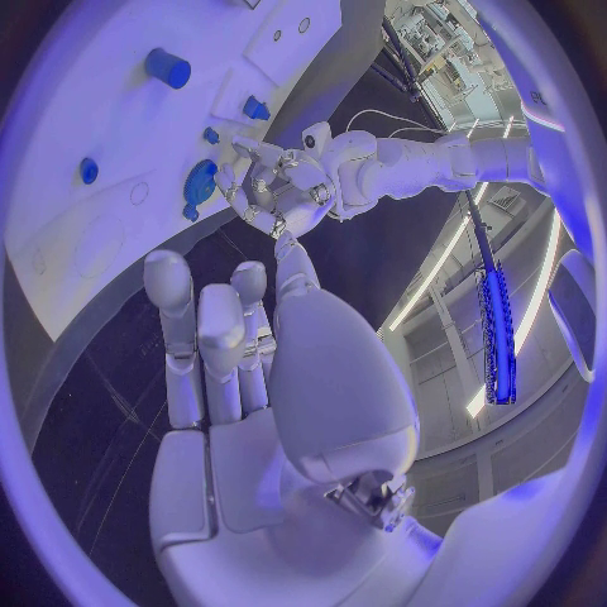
Q: What distance is there between point (417, 352) and the gear at (197, 183)? In centimeters, please.
A: 302.2 centimeters
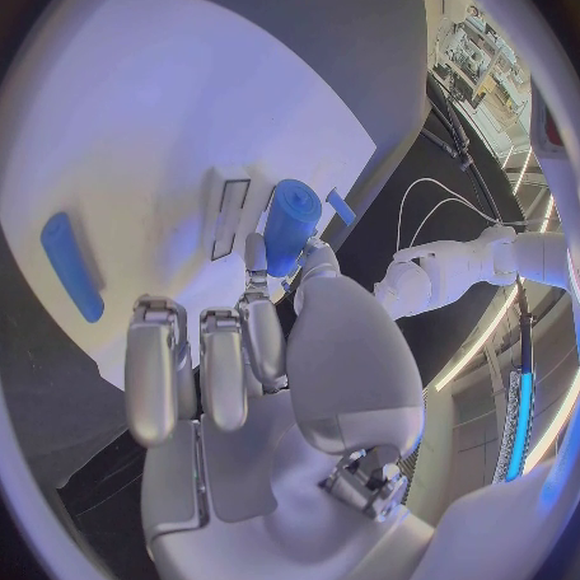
Q: What distance is there between point (225, 205) and point (246, 215)? In centimeters, please.
A: 2.1 centimeters
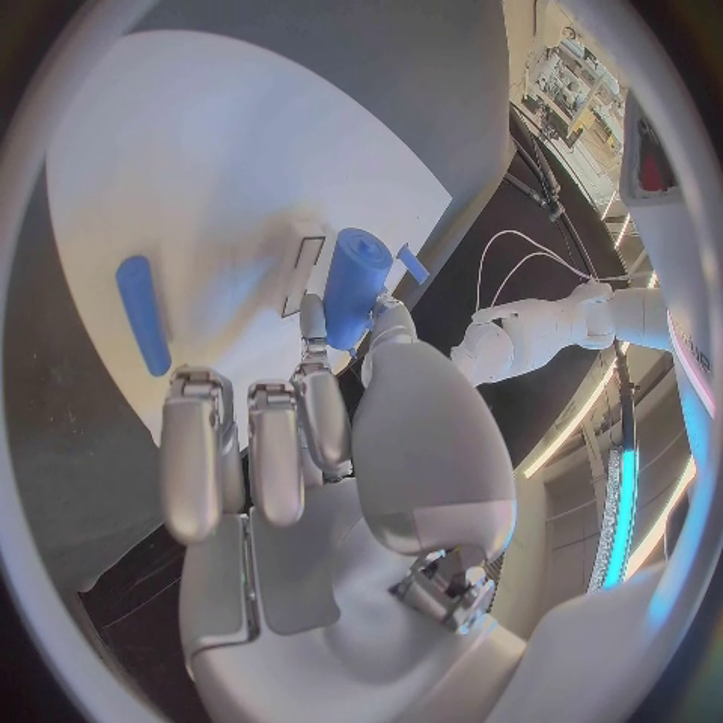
Q: What distance is there between point (220, 280) and the board at (228, 181)? In centimeters, please.
A: 4.4 centimeters
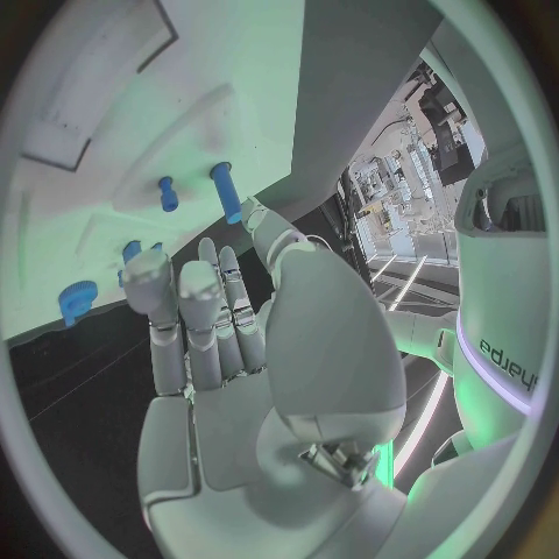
Q: What distance is there between point (317, 168) and the blue pegs at (225, 192)? In centimeters, please.
A: 20.9 centimeters
